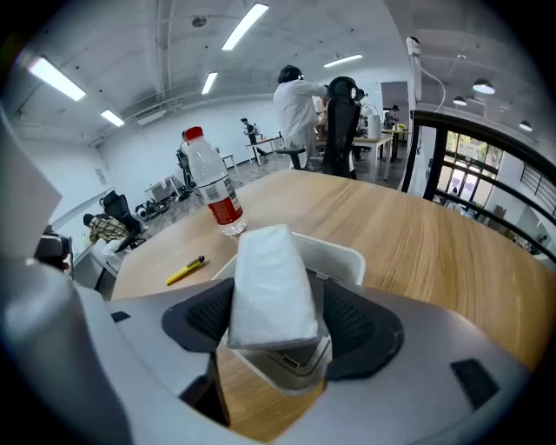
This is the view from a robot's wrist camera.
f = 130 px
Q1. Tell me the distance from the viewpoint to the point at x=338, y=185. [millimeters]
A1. 362 millimeters.

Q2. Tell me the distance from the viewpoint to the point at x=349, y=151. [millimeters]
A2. 875 millimeters.

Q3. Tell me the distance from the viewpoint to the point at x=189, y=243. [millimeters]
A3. 287 millimeters.

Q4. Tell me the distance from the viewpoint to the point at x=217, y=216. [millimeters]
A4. 248 millimeters.

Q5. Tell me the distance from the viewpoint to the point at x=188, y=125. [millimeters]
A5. 3356 millimeters.

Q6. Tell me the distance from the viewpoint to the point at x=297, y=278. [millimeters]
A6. 79 millimeters.

